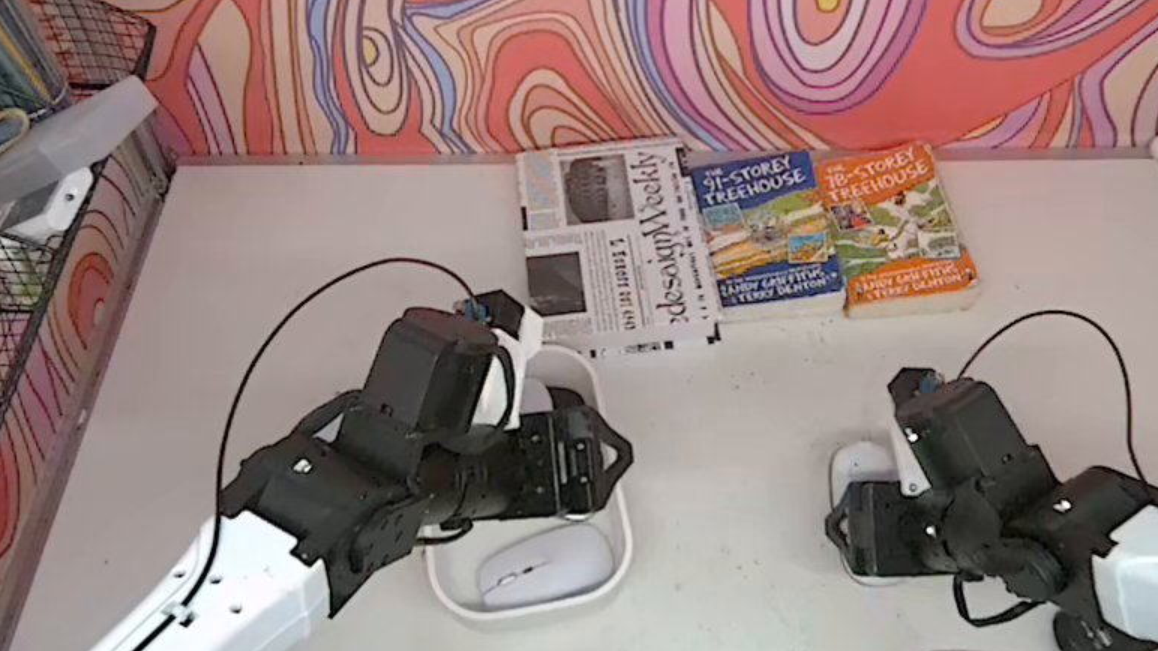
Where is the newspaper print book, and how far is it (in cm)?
(617, 258), 108.9 cm
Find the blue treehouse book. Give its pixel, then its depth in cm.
(765, 219), 114.1 cm
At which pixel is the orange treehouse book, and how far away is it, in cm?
(894, 246), 111.5 cm
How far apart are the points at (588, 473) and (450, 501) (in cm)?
9.3
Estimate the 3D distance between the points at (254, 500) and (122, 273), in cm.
73.9
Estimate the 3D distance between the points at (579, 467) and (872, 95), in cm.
68.0
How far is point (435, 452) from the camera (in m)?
0.636
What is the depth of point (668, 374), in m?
1.064
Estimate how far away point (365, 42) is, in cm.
115.1
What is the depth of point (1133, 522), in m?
0.600
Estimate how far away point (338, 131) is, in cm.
123.6
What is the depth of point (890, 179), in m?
1.166
